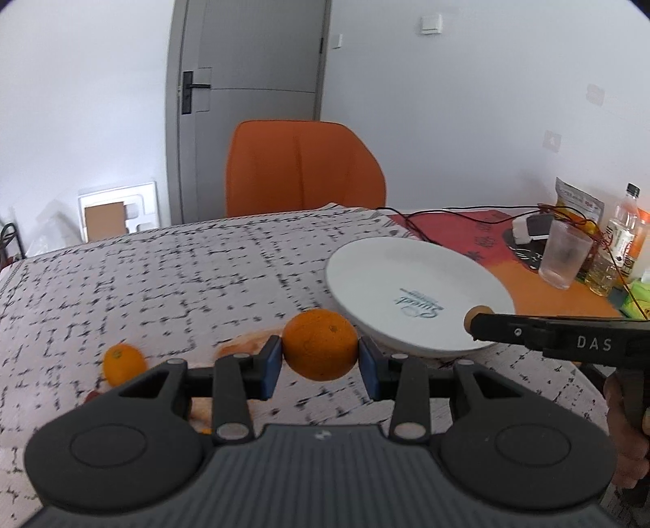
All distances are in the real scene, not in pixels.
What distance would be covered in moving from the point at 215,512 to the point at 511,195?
3.079ft

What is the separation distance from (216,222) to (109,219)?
1.26 metres

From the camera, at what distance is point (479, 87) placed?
0.72m

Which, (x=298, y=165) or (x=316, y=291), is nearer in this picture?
(x=316, y=291)

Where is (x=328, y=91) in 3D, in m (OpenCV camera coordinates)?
(0.029, -1.001, 1.477)

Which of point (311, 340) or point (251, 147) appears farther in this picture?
point (251, 147)

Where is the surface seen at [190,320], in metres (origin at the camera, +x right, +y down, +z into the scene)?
(-0.121, 0.045, 0.256)

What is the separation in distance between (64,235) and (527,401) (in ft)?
5.47

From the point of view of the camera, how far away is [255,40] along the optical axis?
1.21 m

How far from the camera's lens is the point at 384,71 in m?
1.07

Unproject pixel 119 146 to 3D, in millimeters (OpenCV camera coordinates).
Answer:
(-1027, -631, 1176)

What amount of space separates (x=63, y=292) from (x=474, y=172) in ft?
3.40

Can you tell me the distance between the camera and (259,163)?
67.1 cm

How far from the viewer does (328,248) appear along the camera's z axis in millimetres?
408

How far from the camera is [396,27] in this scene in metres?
0.93

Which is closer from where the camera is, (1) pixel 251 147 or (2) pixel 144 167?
(1) pixel 251 147

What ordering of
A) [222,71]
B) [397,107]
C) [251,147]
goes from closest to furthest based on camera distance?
[251,147]
[397,107]
[222,71]

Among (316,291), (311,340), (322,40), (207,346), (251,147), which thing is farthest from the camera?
(322,40)

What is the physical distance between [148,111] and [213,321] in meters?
1.46

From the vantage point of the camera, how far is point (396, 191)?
119.3 cm

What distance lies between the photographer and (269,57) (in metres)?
1.30

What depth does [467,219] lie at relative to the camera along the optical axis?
63.3 cm

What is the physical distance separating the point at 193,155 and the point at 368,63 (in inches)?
38.57
